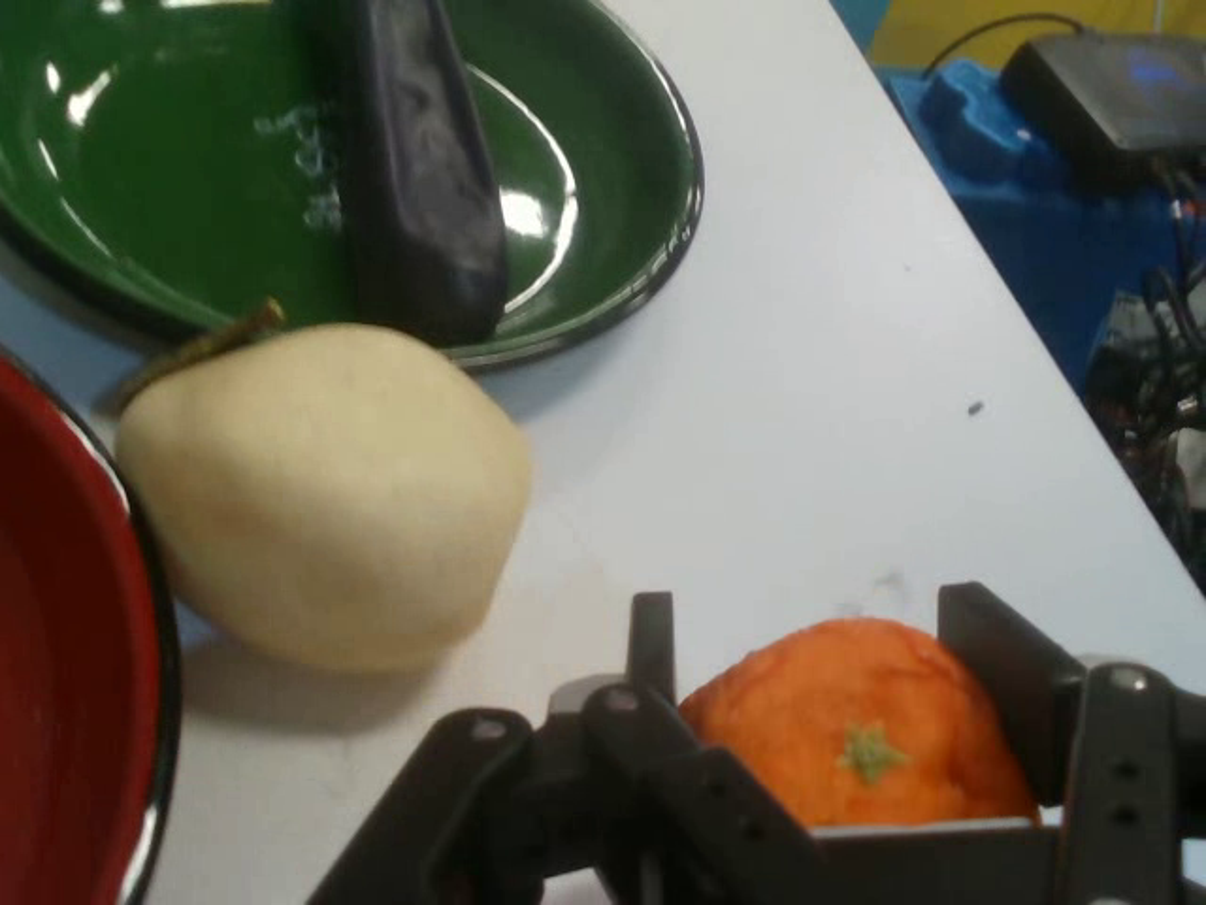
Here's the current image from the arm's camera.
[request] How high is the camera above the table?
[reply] 0.254 m
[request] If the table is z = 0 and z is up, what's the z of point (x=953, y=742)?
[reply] 0.130 m
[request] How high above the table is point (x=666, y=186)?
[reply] 0.028 m
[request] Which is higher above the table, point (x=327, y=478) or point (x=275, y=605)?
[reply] Point (x=327, y=478)
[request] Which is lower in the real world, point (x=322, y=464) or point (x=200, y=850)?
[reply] Point (x=200, y=850)
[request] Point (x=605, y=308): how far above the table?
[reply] 0.033 m
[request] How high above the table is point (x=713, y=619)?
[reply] 0.000 m
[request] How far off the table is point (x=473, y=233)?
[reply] 0.041 m
